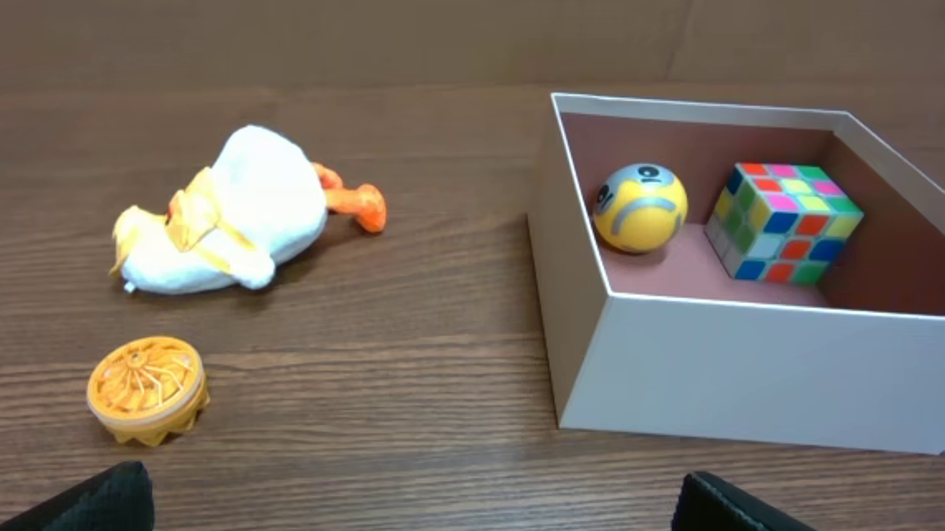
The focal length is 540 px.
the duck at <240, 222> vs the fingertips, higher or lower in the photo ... higher
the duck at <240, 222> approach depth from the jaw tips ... 220 mm
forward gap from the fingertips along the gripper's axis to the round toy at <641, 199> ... 257 mm
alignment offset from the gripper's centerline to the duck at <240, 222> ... 99 mm left, 22 mm down
